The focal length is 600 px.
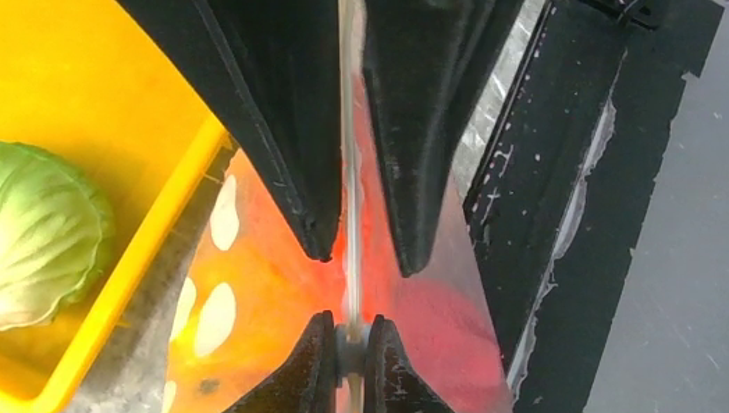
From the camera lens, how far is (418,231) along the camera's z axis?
12.4cm

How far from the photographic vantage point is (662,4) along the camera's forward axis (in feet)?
1.483

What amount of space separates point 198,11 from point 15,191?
0.243 meters

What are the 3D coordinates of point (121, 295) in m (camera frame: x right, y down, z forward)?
(-0.124, 0.046, 0.308)

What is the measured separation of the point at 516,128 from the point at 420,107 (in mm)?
338

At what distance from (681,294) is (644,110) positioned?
0.134 meters

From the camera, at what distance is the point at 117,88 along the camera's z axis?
39.7 cm

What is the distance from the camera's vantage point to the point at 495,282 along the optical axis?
0.391m

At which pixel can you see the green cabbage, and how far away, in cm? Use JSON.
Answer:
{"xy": [3, 235], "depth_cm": 28.5}

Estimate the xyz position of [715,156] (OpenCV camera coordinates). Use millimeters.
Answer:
(257, -36, 432)

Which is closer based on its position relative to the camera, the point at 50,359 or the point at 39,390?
the point at 39,390

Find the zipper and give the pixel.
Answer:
[351, 200]

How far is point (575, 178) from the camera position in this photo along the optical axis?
41.6 centimetres

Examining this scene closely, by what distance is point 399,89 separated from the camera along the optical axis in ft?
0.323

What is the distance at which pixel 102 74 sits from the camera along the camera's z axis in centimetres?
39.9

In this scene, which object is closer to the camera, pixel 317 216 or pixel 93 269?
pixel 317 216

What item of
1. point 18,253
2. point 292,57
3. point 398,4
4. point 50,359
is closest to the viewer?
point 398,4

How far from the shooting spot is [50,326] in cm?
35.0

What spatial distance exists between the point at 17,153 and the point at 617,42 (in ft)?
1.302
